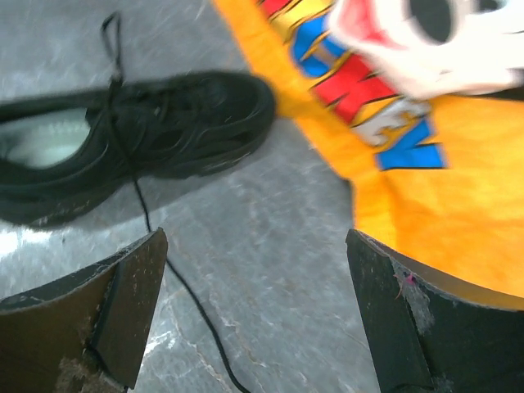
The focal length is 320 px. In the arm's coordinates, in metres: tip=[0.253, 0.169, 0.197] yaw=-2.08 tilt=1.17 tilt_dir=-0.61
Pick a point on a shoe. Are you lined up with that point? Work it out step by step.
Shoe: at (53, 134)
Where the gripper would land, going straight down: (215, 269)
Offset right in the picture ≈ -0.141 m
Offset up in the picture ≈ 0.100 m
Picture right, in the arm's axes = (cos(yaw), sin(yaw)) = (cos(-2.08), sin(-2.08)) = (-0.487, -0.873)
Picture up, in the arm's axes = (-sin(yaw), cos(yaw)) = (0.873, -0.487)
Move = offset right × picture right + offset up × picture up = -0.141 × (-0.487, -0.873) + 0.100 × (0.873, -0.487) = (0.156, 0.074) m
Goal = tip + move = (0.253, 0.169) + (0.156, 0.074) = (0.409, 0.243) m
Distance to move = √(0.156² + 0.074²) = 0.173 m
Lined up (within 0.02 m)? 0.173 ≥ 0.02, so no
